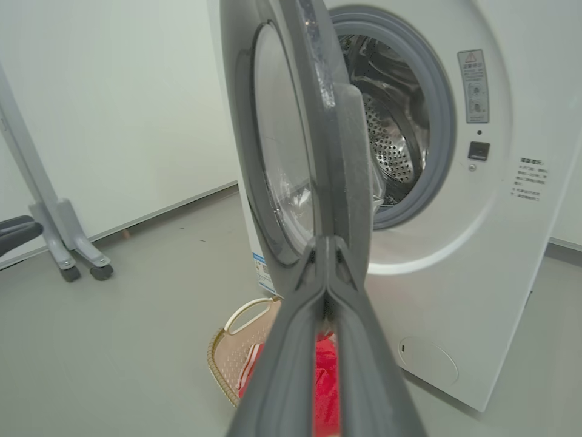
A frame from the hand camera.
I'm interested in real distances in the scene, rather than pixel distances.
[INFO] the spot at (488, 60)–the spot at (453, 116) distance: 6.8 centimeters.
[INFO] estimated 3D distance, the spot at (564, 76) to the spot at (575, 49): 2.3 centimeters.
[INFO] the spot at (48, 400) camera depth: 62.1 centimeters.
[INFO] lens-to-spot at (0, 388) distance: 65.7 centimeters.
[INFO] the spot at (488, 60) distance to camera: 29.6 centimeters.
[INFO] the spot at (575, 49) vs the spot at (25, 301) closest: The spot at (575, 49).
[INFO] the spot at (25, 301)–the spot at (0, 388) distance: 38.6 centimeters.
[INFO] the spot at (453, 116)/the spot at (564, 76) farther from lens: The spot at (453, 116).
